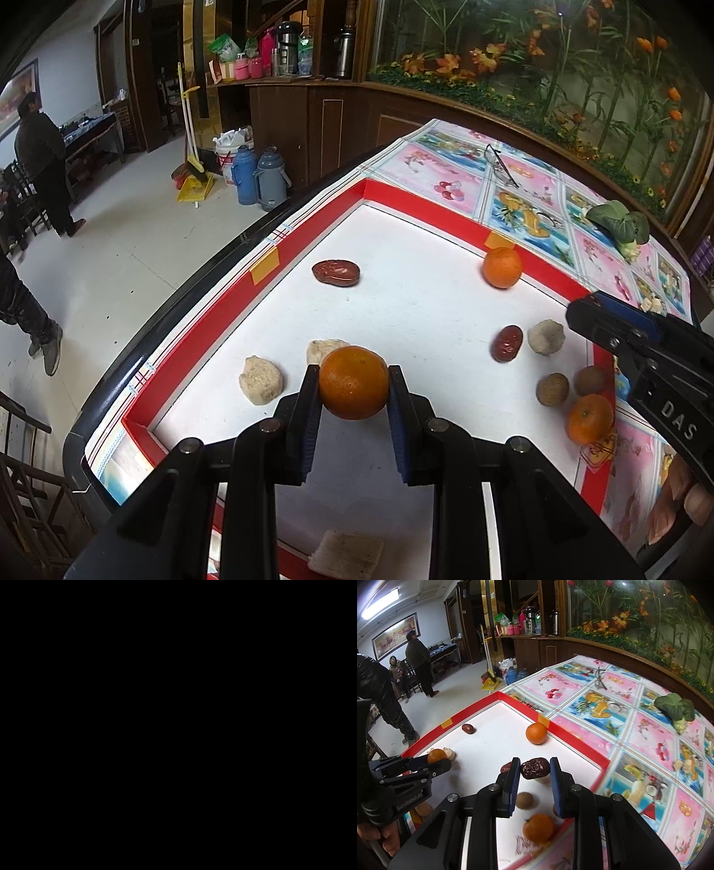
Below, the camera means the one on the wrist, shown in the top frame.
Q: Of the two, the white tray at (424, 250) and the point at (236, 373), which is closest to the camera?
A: The point at (236, 373).
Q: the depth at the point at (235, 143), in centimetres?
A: 129.7 centimetres.
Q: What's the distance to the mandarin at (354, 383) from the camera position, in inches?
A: 3.8 inches.
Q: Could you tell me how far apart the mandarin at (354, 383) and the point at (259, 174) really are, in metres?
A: 1.427 metres.
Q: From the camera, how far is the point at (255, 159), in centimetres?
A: 126.0 centimetres.
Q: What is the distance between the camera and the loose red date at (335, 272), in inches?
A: 6.7 inches.
